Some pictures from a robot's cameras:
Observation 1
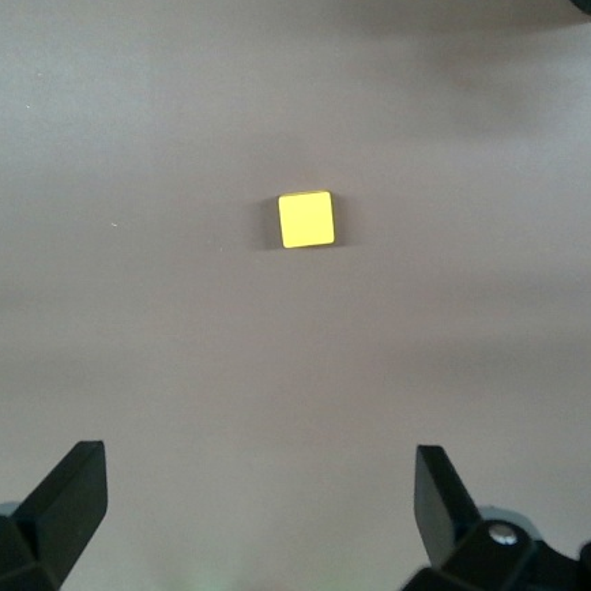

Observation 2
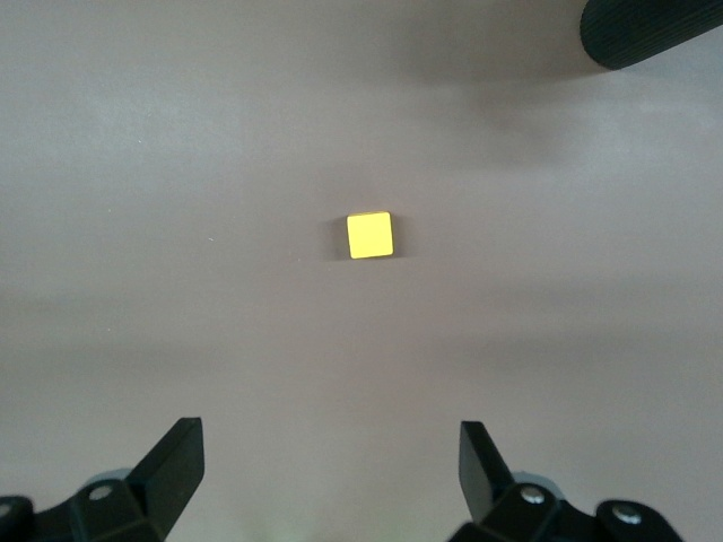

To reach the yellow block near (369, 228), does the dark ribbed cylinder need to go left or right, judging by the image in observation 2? left
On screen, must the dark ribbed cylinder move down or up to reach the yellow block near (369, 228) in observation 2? down
